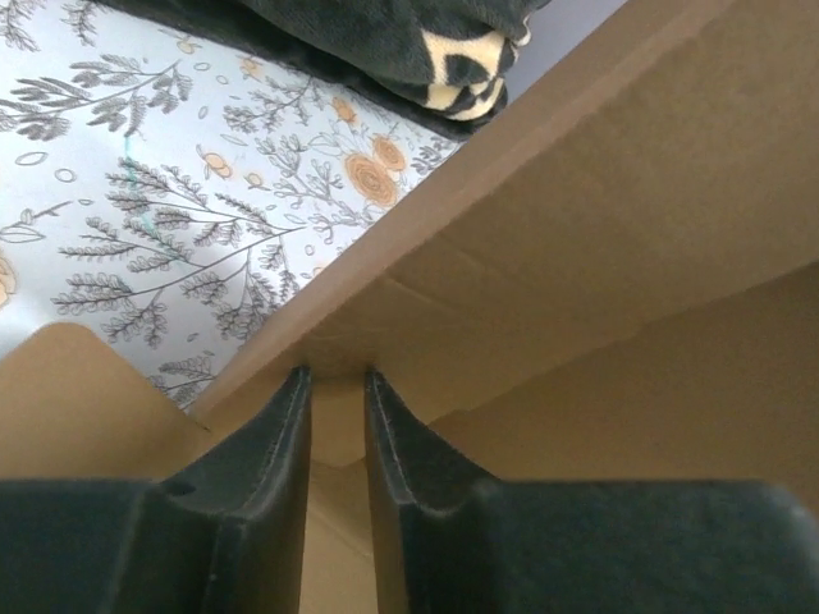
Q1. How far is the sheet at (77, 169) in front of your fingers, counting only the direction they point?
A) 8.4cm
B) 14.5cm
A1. A

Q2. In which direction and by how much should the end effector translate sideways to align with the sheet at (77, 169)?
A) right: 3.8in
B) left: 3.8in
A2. B

